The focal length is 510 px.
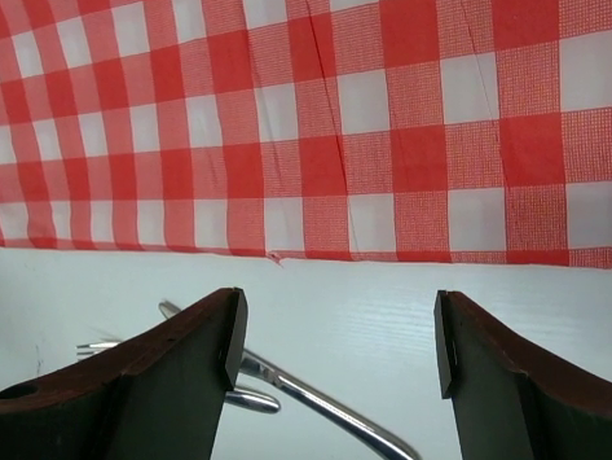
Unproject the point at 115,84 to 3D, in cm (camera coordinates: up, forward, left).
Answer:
(10.0, 36.7, 13.1)

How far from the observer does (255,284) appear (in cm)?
34.9

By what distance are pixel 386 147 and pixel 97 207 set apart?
0.243 m

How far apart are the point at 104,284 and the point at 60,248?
0.157ft

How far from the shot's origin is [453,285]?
27.4 cm

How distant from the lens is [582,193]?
22.0cm

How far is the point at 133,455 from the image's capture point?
8.6 cm

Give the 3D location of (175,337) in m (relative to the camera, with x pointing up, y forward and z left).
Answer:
(-0.022, 0.107, 0.027)

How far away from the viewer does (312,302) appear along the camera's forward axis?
0.328m

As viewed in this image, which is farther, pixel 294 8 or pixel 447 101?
pixel 294 8

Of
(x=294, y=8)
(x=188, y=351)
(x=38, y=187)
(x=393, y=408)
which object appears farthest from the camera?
(x=38, y=187)

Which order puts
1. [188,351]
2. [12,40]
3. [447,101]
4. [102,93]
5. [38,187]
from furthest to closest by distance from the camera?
[38,187] → [12,40] → [102,93] → [447,101] → [188,351]

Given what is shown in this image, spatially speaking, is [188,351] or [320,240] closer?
[188,351]

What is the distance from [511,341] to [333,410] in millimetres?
261

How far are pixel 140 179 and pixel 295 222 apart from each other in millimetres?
133

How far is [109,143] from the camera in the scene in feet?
1.256

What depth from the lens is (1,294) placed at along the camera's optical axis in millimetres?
528

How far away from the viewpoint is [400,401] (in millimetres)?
310

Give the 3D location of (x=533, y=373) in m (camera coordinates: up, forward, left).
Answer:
(-0.024, 0.081, -0.038)

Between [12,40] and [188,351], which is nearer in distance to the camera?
[188,351]

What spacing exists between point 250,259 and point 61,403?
0.277 m

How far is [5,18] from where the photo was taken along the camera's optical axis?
1.346 feet

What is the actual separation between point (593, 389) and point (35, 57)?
1.449 ft
